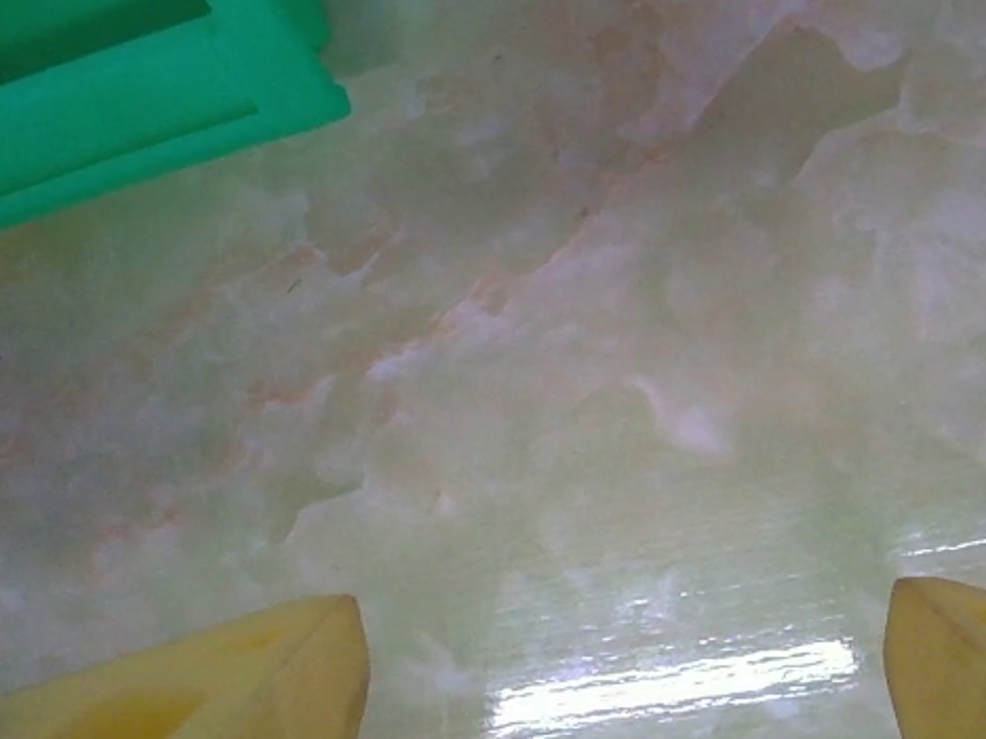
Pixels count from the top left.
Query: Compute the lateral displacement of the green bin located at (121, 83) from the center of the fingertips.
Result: left by 3.9 in
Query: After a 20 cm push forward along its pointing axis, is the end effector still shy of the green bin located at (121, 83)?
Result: no
